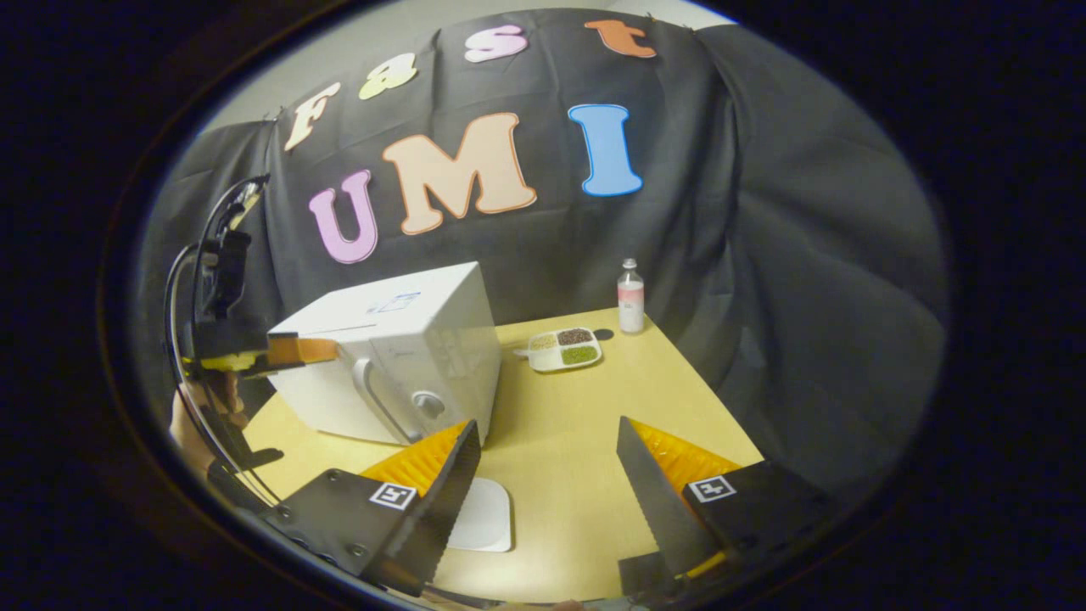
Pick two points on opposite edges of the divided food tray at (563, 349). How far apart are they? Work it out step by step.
Real size ~ 17.7 cm
Edges: (521, 355), (598, 344)
Apparent size = sqrt((598 - 521)**2 + (355 - 344)**2) = 78 px
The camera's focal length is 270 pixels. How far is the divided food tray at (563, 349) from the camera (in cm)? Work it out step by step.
Distance from the camera = focal length * real size / apparent size = 270 * 17.7 / 78 = 61.3 cm
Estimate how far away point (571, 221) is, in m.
0.66
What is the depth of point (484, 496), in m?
0.29
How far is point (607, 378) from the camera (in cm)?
50.1
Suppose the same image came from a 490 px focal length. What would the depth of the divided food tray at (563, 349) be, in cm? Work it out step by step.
Distance from the camera = focal length * real size / apparent size = 490 * 17.7 / 78 = 111.2 cm
